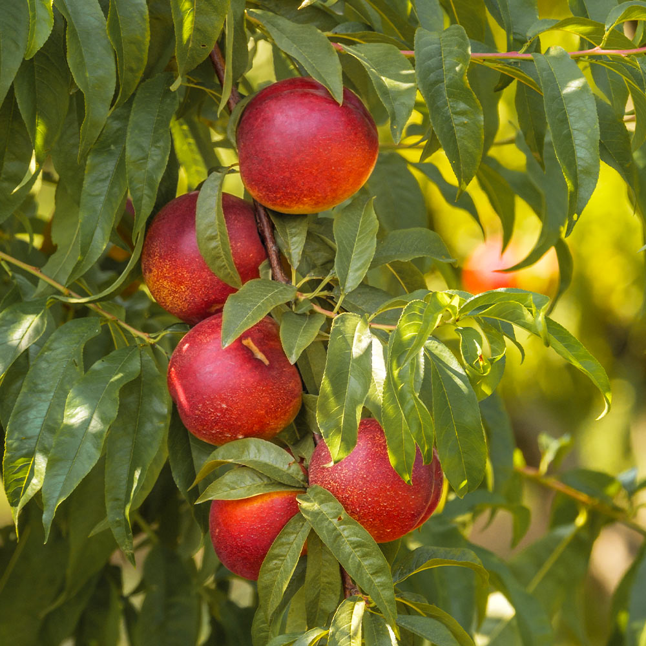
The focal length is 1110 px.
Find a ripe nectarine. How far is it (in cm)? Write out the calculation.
Position in the image: (304, 146)
Opposite edges: (238, 147), (378, 145)
Apparent span = sqrt((378 - 238)**2 + (147 - 145)**2) = 140 px
Real span ~ 6.8 cm
Depth = focal length * real span / apparent span = 1110 * 6.8 / 140 = 53.9 cm
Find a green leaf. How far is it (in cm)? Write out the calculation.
Position in the image: (134, 443)
Opposite edges: (119, 546), (150, 350)
Apparent span = sqrt((150 - 119)**2 + (546 - 350)**2) = 198 px
Real span ~ 9.7 cm
Depth = focal length * real span / apparent span = 1110 * 9.7 / 198 = 54.4 cm
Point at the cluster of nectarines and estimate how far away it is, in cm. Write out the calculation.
Position in the image: (258, 365)
Opposite edges: (258, 93), (258, 574)
Apparent span = 574 - 93 = 481 px
Real span ~ 23.4 cm
Depth = focal length * real span / apparent span = 1110 * 23.4 / 481 = 54.0 cm
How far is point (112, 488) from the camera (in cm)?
53.2
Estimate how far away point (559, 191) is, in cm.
67.8
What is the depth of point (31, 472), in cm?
52.3
